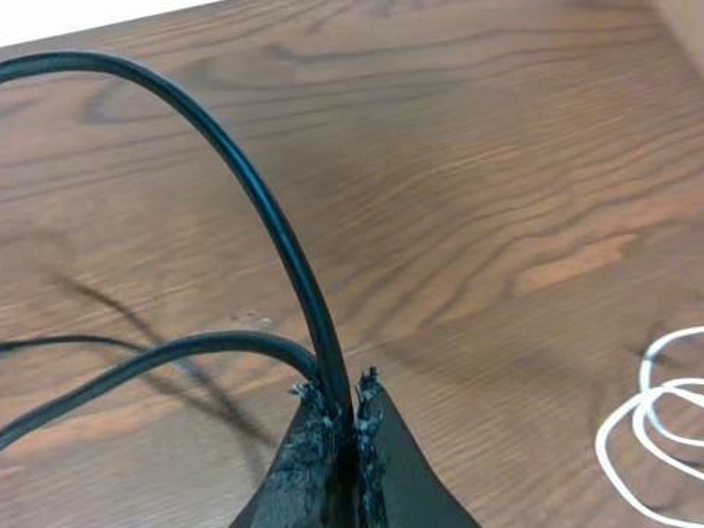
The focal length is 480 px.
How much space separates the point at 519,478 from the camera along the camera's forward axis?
0.330m

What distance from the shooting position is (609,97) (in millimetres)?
449

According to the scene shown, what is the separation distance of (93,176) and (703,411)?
0.499m

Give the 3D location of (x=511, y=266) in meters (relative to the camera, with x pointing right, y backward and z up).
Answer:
(0.126, -0.382, -0.002)

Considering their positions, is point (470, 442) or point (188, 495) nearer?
point (188, 495)

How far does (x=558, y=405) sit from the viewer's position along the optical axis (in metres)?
0.349

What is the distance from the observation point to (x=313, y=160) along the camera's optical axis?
396 millimetres

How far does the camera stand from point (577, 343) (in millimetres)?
366

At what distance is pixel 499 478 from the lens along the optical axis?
32.8 centimetres

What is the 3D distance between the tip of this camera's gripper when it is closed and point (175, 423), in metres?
0.263

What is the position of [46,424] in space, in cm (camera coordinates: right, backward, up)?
(-20.5, -30.9, -10.8)

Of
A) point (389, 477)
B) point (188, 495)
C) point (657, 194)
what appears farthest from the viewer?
point (657, 194)

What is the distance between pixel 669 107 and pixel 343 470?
1.689 feet

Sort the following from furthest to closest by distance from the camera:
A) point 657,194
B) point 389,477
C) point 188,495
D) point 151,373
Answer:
point 657,194 → point 151,373 → point 188,495 → point 389,477

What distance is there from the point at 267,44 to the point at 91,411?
13.30 inches

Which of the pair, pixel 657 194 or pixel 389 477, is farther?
pixel 657 194

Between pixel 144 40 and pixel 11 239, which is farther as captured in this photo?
pixel 144 40

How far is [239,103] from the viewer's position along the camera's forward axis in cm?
40.7

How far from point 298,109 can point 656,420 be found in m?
0.370

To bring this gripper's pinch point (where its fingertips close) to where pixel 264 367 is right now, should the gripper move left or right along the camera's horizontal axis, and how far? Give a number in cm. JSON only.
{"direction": "left", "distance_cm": 5.9}

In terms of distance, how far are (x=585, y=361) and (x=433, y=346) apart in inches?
4.57

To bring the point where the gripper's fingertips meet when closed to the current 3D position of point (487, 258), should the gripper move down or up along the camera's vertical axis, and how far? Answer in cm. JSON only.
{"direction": "up", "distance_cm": 3.9}

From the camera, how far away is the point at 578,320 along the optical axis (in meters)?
0.372

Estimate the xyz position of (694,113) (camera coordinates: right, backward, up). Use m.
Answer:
(0.320, -0.452, 0.141)

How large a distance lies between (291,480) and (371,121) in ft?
1.255

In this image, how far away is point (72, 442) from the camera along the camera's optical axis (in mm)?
308

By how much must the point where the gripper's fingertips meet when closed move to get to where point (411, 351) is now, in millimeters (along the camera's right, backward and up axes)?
(47, -256, -30)
